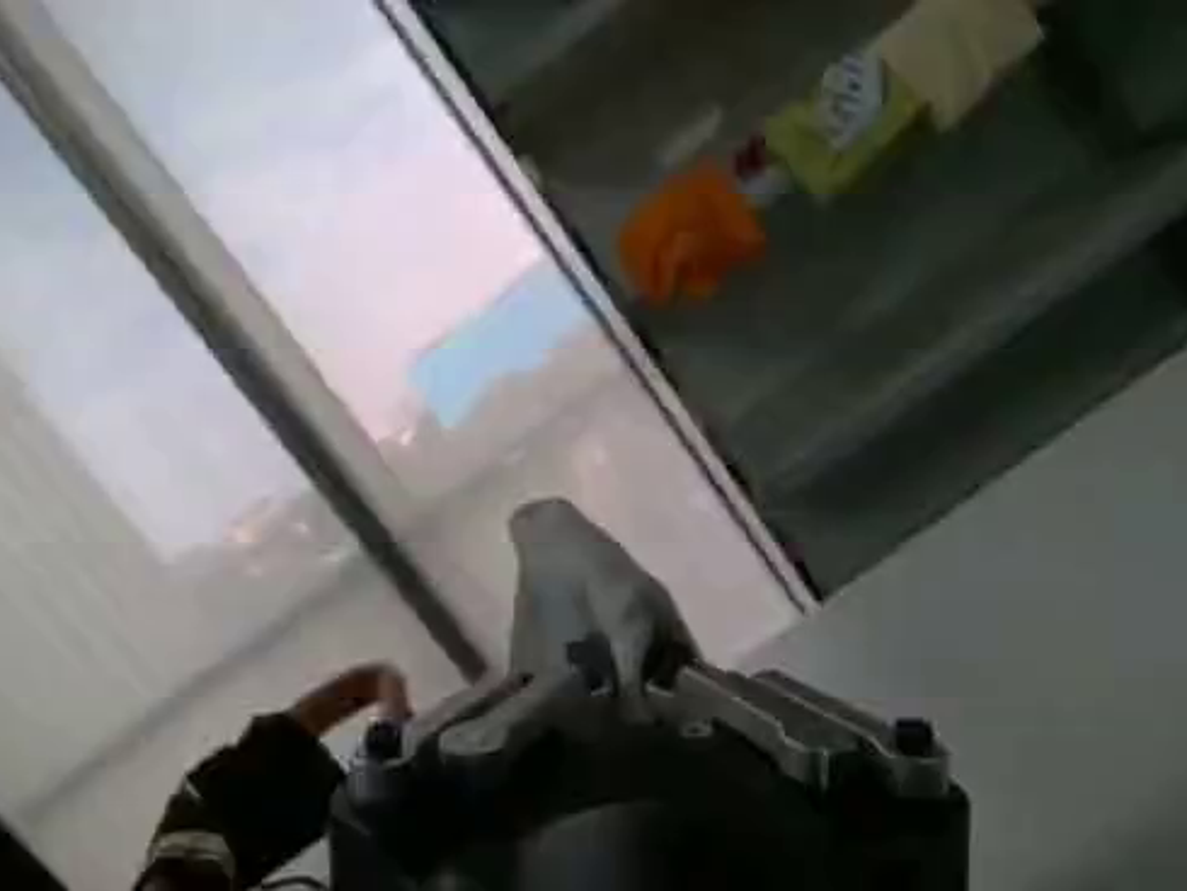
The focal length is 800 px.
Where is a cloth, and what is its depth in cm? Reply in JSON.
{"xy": [694, 233], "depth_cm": 110.5}
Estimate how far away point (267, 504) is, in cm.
180.6
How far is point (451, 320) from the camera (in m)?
1.719
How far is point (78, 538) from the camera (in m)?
1.813
